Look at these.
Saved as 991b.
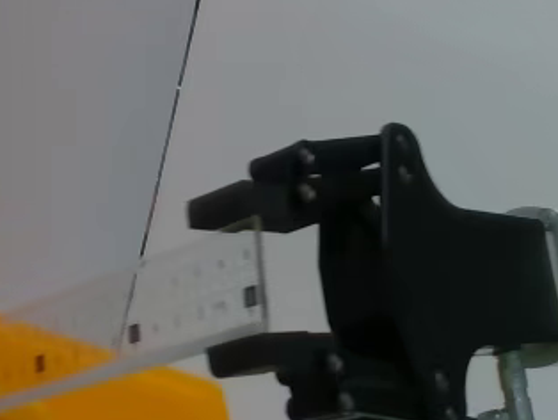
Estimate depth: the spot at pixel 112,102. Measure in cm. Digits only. 81.4
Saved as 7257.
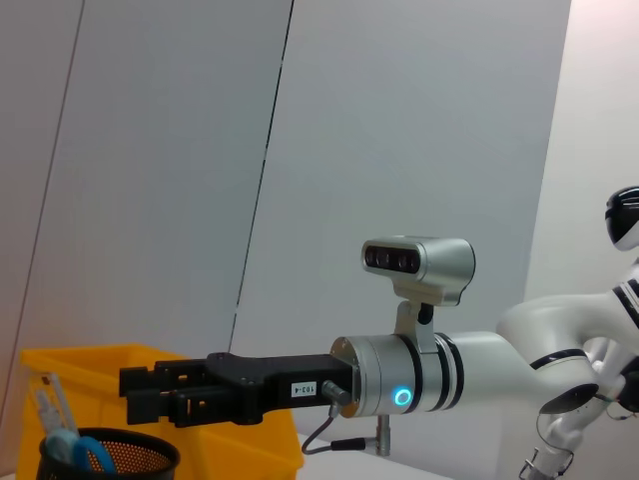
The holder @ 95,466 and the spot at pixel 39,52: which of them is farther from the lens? spot at pixel 39,52
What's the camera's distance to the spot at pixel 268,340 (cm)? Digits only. 90.4
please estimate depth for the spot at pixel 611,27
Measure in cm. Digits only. 243.4
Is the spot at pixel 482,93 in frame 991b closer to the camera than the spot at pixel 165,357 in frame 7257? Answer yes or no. No
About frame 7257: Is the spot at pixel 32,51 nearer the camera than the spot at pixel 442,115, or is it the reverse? spot at pixel 32,51
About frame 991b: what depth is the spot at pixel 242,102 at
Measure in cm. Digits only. 88.3
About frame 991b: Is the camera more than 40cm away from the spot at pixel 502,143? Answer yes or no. Yes
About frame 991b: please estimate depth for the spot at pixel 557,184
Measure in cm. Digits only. 80.5
